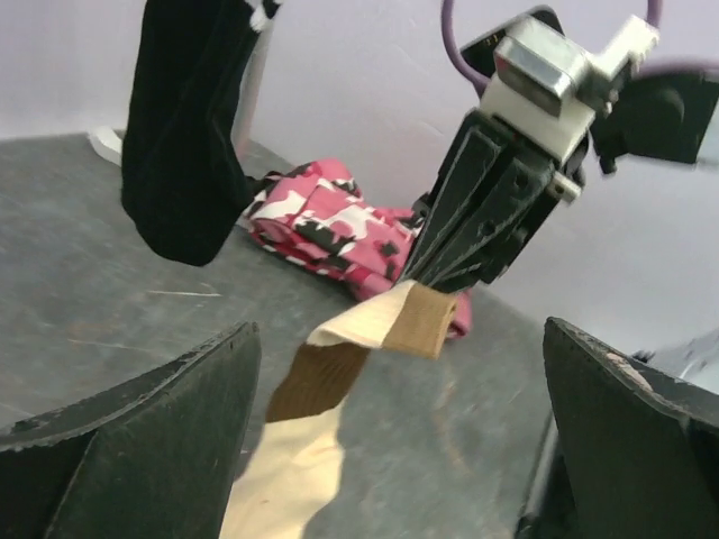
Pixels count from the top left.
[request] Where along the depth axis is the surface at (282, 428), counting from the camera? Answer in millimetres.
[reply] 287 millimetres
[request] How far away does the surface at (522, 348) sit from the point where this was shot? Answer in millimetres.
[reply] 657 millimetres
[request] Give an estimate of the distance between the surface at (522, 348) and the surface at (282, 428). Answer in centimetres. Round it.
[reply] 46 centimetres
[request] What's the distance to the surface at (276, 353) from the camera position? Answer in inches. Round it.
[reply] 19 inches
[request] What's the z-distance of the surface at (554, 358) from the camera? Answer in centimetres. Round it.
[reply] 13 centimetres
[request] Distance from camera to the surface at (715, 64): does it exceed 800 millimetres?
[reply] no
